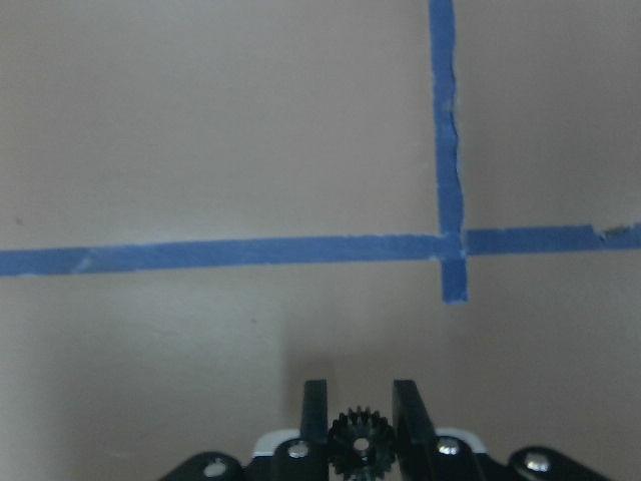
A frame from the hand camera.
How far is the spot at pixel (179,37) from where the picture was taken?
Estimated at 0.179 m.

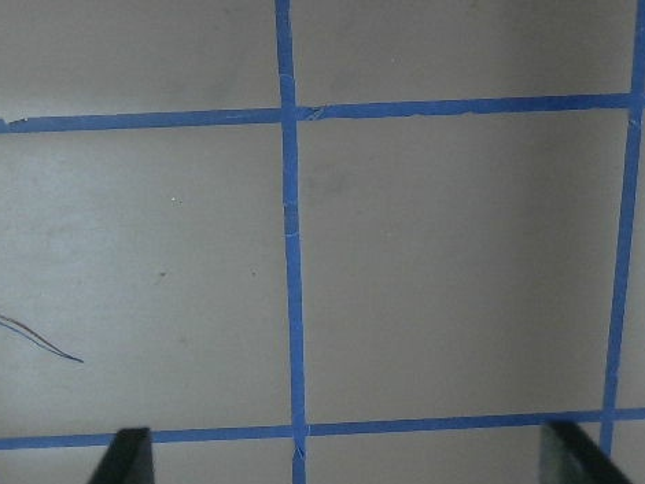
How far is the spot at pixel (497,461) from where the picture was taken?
Estimated at 0.516 m.

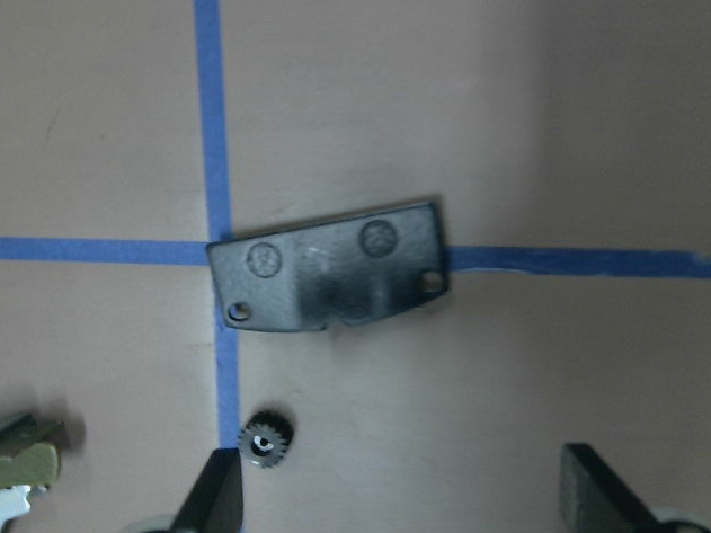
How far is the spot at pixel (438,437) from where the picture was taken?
Estimated at 0.215 m.

